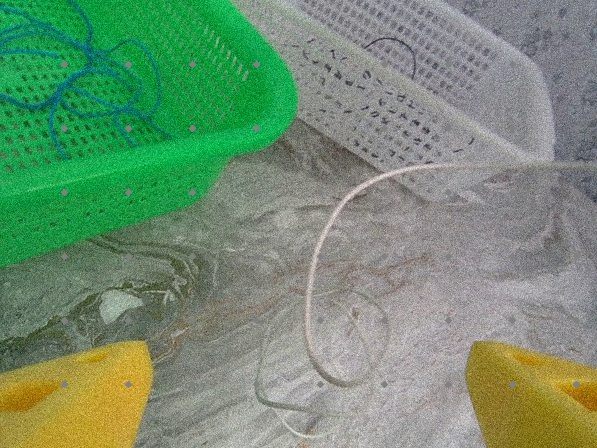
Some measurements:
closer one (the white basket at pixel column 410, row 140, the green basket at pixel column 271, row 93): green basket
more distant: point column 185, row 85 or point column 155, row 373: point column 185, row 85
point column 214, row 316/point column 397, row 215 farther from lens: point column 397, row 215
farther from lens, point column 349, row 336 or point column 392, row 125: point column 392, row 125
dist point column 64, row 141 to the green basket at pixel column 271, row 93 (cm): 15
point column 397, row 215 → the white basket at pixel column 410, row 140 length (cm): 7
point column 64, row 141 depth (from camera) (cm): 25
